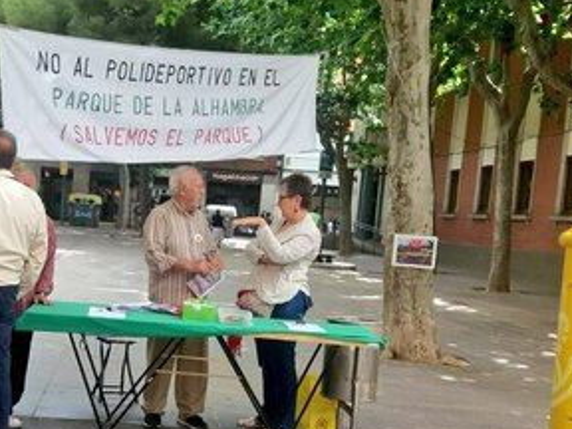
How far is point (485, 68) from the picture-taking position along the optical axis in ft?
76.3

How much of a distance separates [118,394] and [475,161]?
26.5 m

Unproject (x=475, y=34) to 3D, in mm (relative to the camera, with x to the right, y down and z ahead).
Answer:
(3392, -3211, 20124)

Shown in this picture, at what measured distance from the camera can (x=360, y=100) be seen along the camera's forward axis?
30.8m

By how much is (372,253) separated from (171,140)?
34.2 m

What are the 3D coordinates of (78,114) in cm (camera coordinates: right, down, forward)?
(-136, -66, 703)

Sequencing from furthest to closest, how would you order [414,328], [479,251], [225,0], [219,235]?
1. [479,251]
2. [225,0]
3. [414,328]
4. [219,235]

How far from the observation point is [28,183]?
643 centimetres

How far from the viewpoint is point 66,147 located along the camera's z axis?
6956 millimetres

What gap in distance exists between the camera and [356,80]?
26995mm

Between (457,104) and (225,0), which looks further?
(457,104)

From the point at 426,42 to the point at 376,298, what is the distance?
9.60 meters

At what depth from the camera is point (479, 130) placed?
3329 centimetres

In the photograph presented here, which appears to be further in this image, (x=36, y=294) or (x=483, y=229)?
(x=483, y=229)

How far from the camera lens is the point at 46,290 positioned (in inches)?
263

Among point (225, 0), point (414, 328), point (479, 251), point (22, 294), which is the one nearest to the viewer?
point (22, 294)

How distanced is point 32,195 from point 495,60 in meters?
19.5

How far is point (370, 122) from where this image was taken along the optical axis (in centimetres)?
3483

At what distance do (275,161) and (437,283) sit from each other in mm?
32949

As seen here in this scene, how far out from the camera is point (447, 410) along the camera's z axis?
8667 mm

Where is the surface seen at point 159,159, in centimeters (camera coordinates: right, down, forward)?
(-85, -37, 723)

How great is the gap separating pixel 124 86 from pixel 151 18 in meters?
32.4

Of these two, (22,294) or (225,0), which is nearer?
(22,294)
